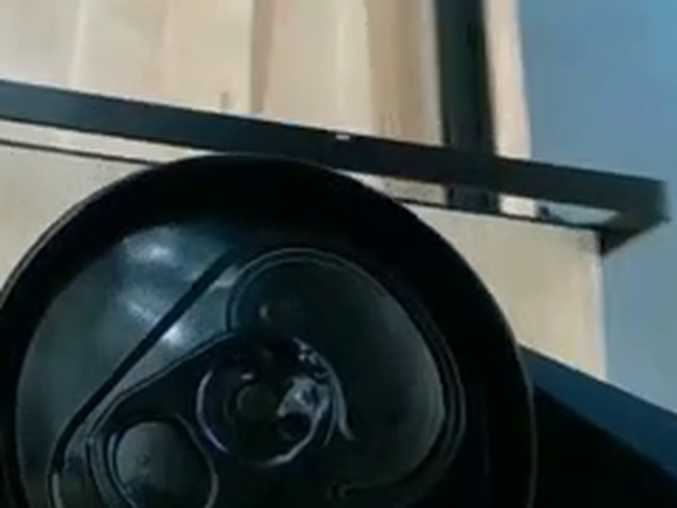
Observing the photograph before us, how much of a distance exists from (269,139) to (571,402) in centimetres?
15.5

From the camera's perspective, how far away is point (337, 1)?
0.477m

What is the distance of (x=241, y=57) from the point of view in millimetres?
452

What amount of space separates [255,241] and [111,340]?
1.8 cm

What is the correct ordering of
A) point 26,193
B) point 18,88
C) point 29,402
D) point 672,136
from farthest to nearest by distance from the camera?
point 672,136
point 26,193
point 18,88
point 29,402

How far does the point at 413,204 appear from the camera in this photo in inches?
10.98

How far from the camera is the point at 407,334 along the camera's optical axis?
0.314 feet

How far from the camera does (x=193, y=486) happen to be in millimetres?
84

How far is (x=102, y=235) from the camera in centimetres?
9.0

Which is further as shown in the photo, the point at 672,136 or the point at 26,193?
the point at 672,136

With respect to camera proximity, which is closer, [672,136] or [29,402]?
[29,402]

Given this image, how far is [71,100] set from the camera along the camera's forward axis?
22.7cm

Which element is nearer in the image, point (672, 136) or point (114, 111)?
point (114, 111)

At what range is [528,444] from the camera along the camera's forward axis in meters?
0.094

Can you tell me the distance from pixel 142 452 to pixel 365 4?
425 mm

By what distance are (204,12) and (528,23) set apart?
49.43 inches

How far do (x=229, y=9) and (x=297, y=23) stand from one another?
3.5 centimetres

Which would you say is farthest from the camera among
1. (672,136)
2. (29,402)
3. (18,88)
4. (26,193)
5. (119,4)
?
(672,136)

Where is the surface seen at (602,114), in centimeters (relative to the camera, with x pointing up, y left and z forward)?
(23.1, -42.0, 159.0)

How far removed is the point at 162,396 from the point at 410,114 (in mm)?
392

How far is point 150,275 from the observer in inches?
3.61

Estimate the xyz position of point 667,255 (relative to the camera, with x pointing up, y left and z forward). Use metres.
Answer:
(0.000, -0.493, 1.525)

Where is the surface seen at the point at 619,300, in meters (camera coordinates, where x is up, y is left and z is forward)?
(-0.068, -0.409, 1.475)
